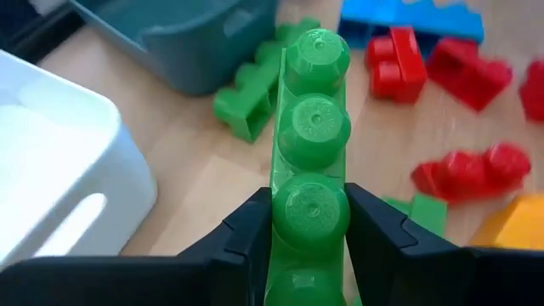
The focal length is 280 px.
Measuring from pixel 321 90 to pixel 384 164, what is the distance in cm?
12.9

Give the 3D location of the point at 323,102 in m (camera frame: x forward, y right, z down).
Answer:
(0.099, 0.018, -0.019)

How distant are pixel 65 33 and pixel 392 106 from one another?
0.337 m

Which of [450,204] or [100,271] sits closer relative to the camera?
[100,271]

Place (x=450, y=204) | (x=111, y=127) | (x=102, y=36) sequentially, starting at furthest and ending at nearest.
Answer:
(x=102, y=36) → (x=450, y=204) → (x=111, y=127)

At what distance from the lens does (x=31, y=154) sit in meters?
0.219

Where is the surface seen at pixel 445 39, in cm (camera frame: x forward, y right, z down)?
(23.6, 14.9, -10.1)

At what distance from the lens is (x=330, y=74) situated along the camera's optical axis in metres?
0.107

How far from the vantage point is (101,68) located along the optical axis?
0.879ft

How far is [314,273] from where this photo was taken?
0.289 feet

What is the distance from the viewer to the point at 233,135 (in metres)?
0.230

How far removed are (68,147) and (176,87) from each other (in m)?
0.099

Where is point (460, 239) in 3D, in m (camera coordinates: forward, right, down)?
(0.189, 0.129, 0.058)

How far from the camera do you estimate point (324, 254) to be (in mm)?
89

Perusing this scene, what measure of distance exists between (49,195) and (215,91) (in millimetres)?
152

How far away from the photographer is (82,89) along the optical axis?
0.142m

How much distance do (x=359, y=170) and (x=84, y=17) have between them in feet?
0.927

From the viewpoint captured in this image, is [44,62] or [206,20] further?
[44,62]

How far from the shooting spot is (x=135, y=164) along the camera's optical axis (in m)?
0.163

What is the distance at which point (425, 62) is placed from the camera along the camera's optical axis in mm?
250

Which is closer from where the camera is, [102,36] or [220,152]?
[220,152]

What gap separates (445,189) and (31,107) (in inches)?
13.13

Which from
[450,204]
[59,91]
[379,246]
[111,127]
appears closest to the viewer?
[379,246]
